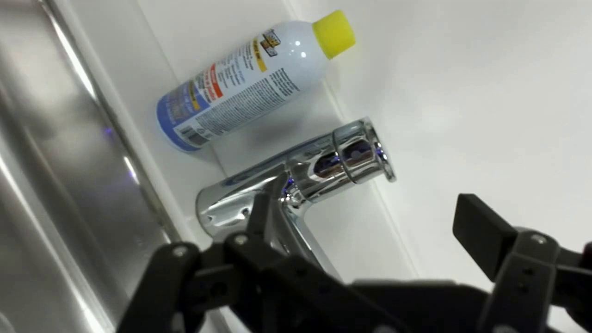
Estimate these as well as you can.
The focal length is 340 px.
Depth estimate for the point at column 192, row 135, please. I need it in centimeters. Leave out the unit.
32.8

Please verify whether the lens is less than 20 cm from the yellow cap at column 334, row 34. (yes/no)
no

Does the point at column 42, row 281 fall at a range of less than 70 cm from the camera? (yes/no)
yes

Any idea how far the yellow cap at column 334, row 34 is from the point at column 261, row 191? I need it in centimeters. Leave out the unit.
15.0

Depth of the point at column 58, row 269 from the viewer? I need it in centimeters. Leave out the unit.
32.1

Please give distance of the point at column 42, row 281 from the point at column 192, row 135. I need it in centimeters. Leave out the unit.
19.2

